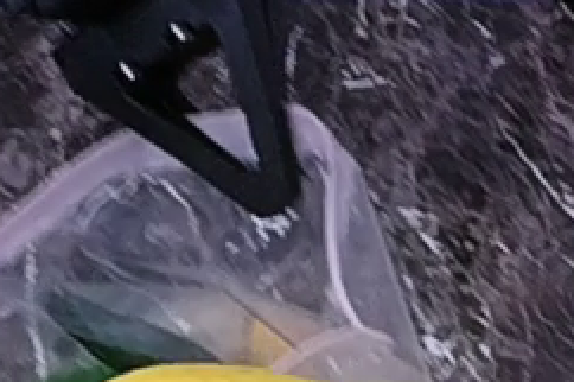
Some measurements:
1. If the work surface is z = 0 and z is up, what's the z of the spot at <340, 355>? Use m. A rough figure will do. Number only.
0.27
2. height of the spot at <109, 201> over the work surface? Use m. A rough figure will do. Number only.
0.24
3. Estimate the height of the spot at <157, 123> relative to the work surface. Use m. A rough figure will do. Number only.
0.28
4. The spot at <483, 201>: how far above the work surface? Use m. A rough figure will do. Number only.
0.00
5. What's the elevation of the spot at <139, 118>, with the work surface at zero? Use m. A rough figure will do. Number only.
0.28
